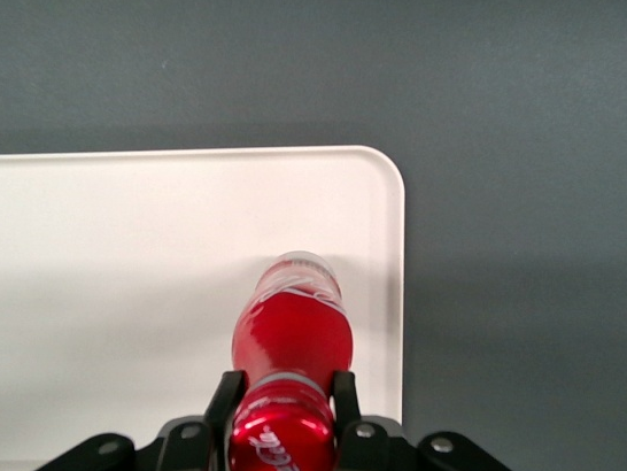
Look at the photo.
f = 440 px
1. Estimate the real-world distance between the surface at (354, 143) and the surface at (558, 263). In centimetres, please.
I get 18.2 centimetres.
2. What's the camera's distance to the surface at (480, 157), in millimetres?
326 millimetres, roughly.
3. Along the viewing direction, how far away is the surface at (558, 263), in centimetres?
Roughly 33.7 centimetres.
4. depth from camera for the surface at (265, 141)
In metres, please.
Its depth is about 0.323 metres.
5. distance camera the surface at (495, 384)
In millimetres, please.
Maybe 351 millimetres.
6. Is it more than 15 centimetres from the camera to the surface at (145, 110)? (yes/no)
Yes.
